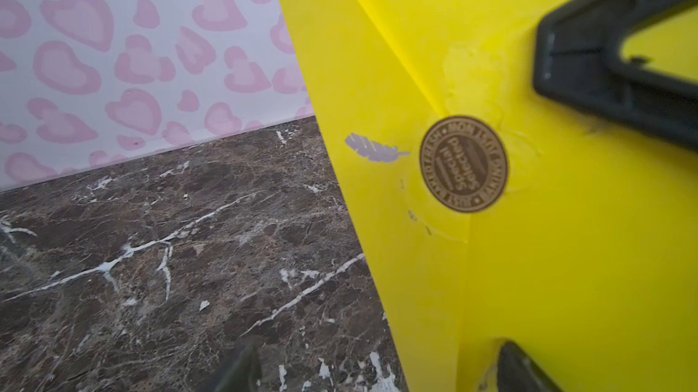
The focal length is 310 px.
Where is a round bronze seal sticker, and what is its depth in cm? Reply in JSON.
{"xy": [464, 161], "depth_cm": 7.2}
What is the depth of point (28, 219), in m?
0.416
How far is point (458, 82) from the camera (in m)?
0.071
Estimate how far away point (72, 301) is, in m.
0.336
